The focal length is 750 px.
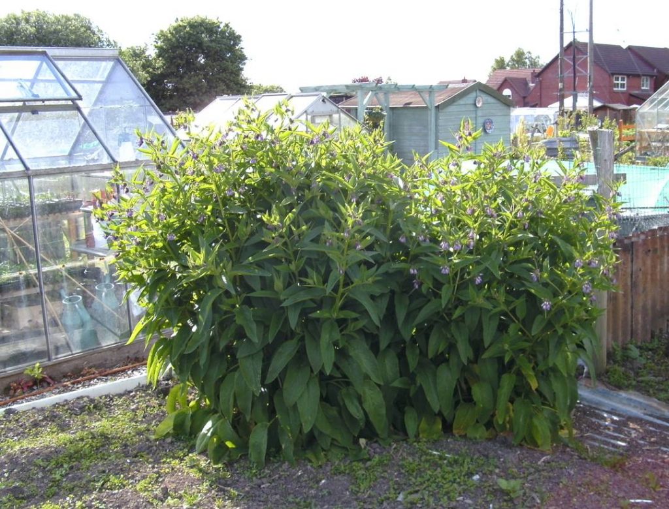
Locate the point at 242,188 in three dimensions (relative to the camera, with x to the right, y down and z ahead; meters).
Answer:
(-0.56, -0.40, 4.57)

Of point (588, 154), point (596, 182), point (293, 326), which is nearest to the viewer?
point (293, 326)

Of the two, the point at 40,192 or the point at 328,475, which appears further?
the point at 40,192

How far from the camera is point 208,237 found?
427cm

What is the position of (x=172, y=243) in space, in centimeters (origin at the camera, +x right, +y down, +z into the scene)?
(-96, -7, 445)

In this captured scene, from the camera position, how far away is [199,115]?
26.8m

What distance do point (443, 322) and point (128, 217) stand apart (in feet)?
6.50

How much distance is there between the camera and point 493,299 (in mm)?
4418

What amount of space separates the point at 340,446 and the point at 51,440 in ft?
6.64

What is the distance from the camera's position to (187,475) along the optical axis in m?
4.32

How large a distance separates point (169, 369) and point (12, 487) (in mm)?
1711

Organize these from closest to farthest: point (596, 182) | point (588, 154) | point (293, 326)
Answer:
point (293, 326) < point (596, 182) < point (588, 154)

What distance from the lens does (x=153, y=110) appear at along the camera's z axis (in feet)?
27.5

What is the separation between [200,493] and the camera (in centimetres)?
407

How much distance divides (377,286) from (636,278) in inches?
136

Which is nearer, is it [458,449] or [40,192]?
[458,449]

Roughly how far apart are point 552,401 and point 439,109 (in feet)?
75.2

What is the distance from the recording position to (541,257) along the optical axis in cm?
455

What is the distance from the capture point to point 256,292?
414 cm

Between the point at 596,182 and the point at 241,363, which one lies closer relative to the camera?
the point at 241,363

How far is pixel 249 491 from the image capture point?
4062 millimetres

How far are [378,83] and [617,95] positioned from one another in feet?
145

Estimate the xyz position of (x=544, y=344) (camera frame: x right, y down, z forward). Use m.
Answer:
(1.24, 0.53, 4.46)
